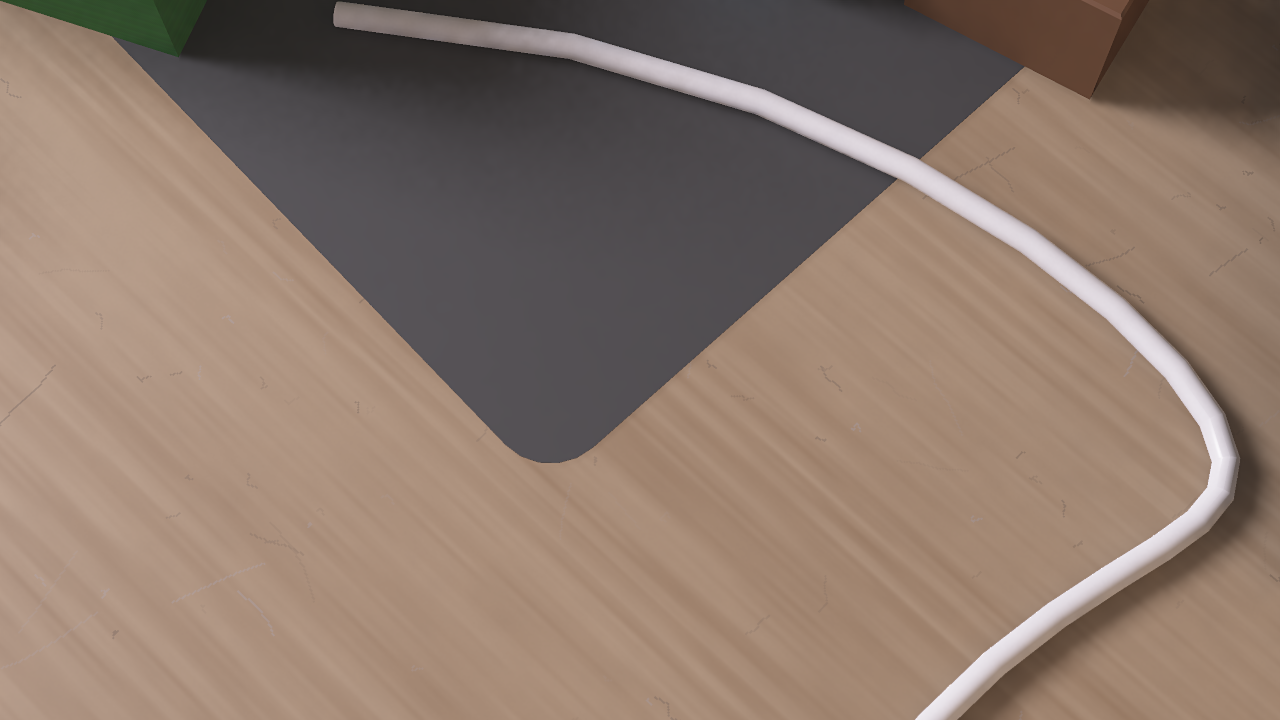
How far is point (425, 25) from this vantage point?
471 mm

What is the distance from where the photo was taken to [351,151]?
1.528ft

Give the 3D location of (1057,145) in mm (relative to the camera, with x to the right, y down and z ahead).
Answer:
(96, -49, 465)

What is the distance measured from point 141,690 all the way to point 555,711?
86 millimetres

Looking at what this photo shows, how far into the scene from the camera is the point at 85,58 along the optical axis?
47.6 centimetres

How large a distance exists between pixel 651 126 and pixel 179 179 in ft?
0.357

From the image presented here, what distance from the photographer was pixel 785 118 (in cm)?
46.2

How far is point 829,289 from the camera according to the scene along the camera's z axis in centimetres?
45.2

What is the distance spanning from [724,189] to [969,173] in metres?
0.056

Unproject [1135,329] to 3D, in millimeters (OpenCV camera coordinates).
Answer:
(108, -7, 442)

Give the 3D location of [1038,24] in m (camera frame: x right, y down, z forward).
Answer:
(0.089, -0.075, 0.453)

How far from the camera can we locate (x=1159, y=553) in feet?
1.388

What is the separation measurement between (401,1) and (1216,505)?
0.219m

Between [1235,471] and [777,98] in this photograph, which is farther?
[777,98]

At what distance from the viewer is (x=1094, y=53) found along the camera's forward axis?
45.1 cm

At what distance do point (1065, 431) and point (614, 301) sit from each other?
10.3 cm

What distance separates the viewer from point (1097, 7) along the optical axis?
1.430 ft

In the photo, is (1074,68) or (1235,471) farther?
(1074,68)

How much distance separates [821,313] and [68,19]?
19.0cm

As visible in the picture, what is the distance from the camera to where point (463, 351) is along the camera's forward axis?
448 mm
